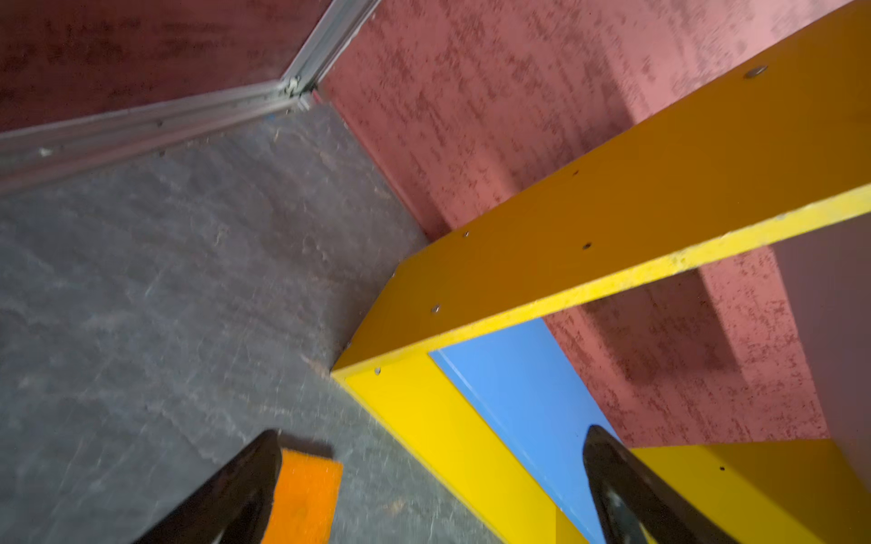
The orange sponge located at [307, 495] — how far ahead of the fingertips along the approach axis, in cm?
Around 8.4 cm.

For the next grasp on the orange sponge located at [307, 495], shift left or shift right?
Left.

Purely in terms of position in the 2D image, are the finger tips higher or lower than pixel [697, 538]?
Higher.

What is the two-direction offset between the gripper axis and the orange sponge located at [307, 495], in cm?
Left 10.4 cm / down 18.2 cm.

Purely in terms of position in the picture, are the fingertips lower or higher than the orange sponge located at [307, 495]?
Higher.

